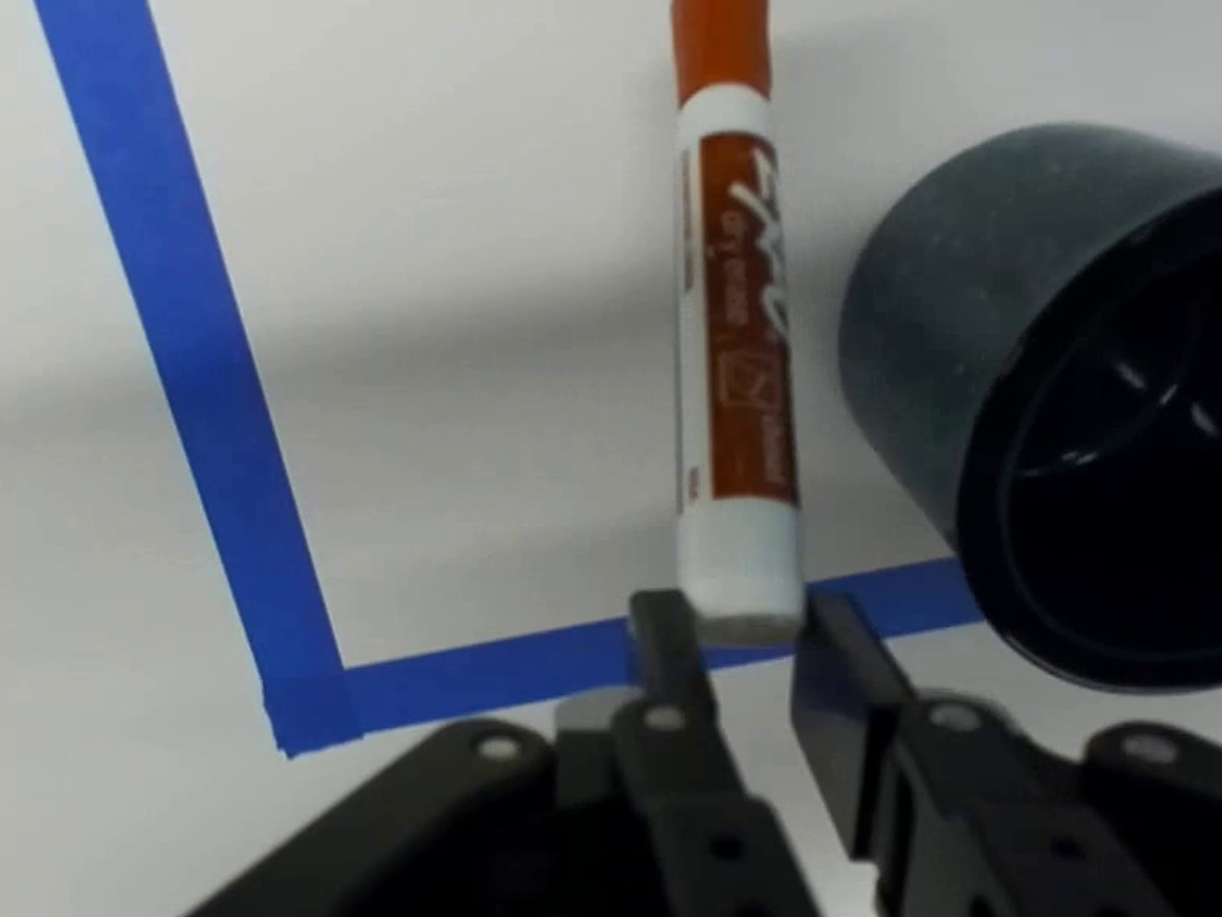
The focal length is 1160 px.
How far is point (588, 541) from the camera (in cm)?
31.6
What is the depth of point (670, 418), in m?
0.300
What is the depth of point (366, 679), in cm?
33.2
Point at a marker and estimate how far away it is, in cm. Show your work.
Pixel: (742, 319)
Endpoints: (678, 309), (787, 308)
Size in pixels = sqrt((787 - 678)^2 + (309 - 308)^2) = 109 px
Real size ≈ 1.7 cm
Distance = focal length * real size / size in pixels = 1160 * 1.7 / 109 = 18.1 cm
